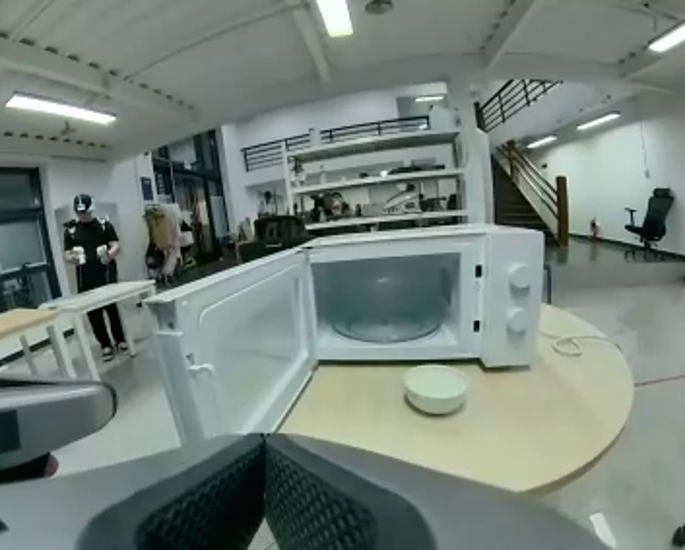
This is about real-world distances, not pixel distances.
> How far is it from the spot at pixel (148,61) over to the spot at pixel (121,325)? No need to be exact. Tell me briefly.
About 2.7 m.
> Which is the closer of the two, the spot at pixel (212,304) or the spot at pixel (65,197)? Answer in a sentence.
That would be the spot at pixel (212,304).
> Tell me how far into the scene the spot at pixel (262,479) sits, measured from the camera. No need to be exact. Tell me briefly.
Close to 0.1 m.
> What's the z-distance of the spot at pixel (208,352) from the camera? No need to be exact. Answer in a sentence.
I'd say 0.3 m.
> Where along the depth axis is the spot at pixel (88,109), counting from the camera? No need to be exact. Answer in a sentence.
The depth is 1.9 m.
